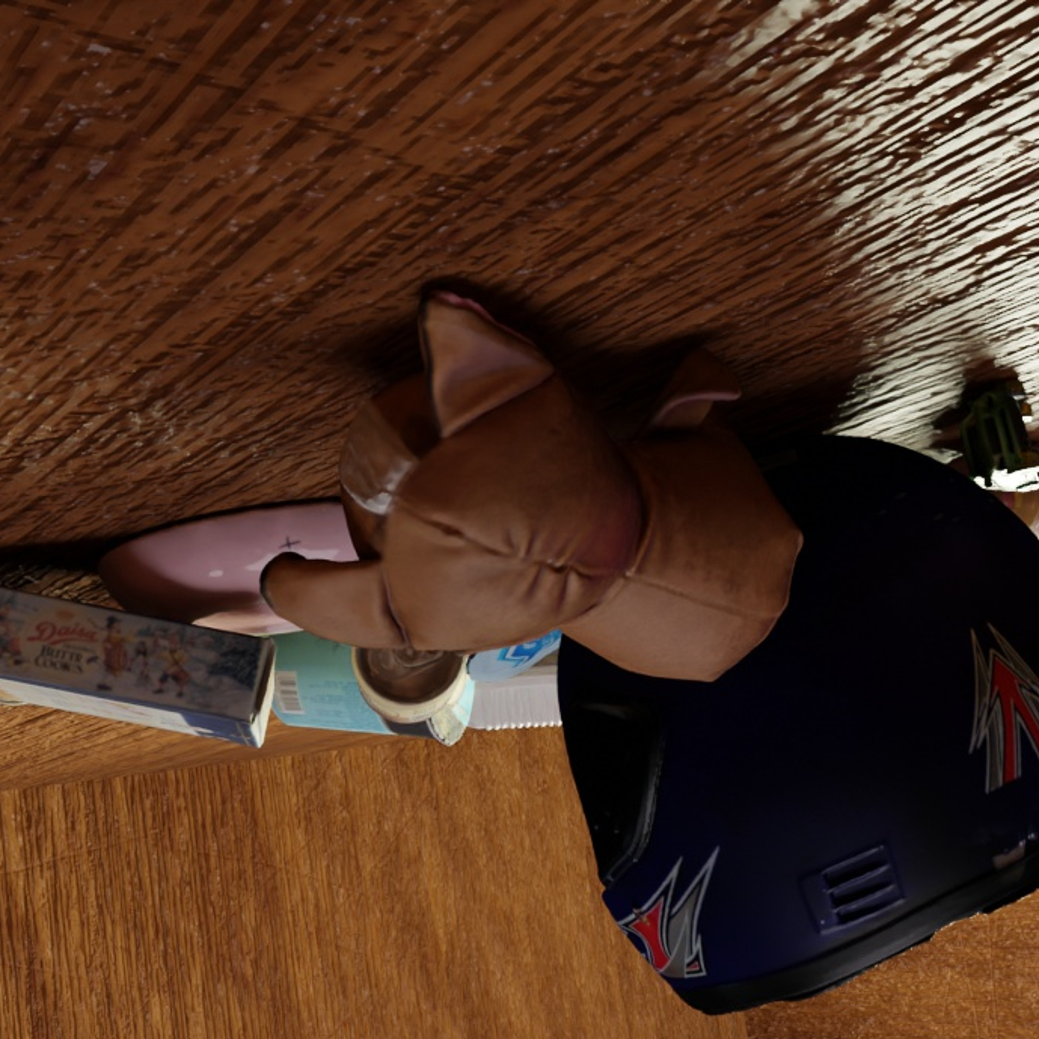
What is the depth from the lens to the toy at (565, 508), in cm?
48.8
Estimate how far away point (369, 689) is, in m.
0.88
